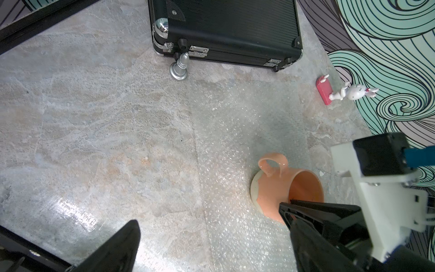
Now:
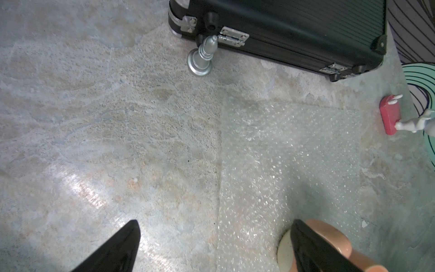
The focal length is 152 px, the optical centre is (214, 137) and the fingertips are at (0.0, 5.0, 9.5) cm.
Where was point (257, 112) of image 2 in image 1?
[224, 100]
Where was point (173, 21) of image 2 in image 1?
[157, 46]
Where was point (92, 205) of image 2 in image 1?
[119, 179]
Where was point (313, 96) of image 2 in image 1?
[265, 84]
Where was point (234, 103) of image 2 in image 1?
[207, 96]
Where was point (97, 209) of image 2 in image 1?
[122, 181]
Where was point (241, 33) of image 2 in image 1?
[203, 48]
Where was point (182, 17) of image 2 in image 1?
[163, 43]
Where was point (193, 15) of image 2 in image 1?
[170, 41]
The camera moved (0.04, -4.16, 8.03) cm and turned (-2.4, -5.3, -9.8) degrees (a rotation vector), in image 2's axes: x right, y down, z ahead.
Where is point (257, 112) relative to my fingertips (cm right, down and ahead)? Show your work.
In image 1: (224, 100)
Lens distortion: small, but non-square pixels can throw off triangulation
Estimated depth ≈ 22.1 cm
Right of the camera ≈ 6.2 cm
Down from the camera ≈ -3.4 cm
From the fingertips = (right, down, depth) - fingertips = (6.2, -3.4, 22.1) - (0.0, 5.0, 9.5) = (6.2, -8.4, 12.6) cm
Between the fingers? no
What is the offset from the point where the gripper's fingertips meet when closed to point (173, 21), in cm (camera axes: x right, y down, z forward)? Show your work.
In image 1: (157, 46)
Lens distortion: small, but non-square pixels can throw off triangulation
Estimated depth ≈ 15.6 cm
Right of the camera ≈ -4.2 cm
Down from the camera ≈ -11.2 cm
From the fingertips = (right, down, depth) - fingertips = (-4.2, -11.2, 15.6) - (0.0, 5.0, 9.5) = (-4.2, -16.2, 6.1) cm
Between the fingers? no
